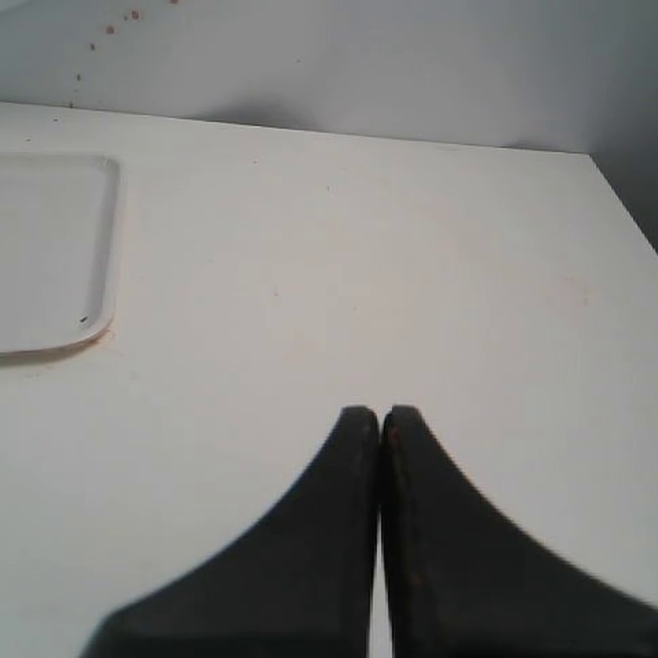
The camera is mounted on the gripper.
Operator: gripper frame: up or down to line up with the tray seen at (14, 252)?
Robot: Shift down.
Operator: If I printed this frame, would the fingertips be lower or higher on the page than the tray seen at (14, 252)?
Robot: In the frame, the fingertips appear lower than the tray seen at (14, 252).
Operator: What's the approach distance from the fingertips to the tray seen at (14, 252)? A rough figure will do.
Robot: Approx. 35 cm.
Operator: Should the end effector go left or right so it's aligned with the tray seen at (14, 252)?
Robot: Left, as far as I can tell.
